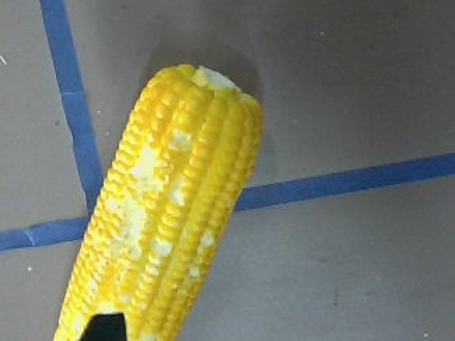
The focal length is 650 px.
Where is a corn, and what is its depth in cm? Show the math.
Pixel: (179, 171)
Edge pixels: (91, 217), (209, 263)
Size in the image = sqrt((209 - 91)^2 + (263 - 217)^2) = 127 px
Real size: about 4.8 cm
Distance from the camera = focal length * real size / size in the image = 650 * 4.8 / 127 = 24.6 cm
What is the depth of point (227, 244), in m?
0.290
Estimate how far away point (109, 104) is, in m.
0.277
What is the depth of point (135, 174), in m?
0.237
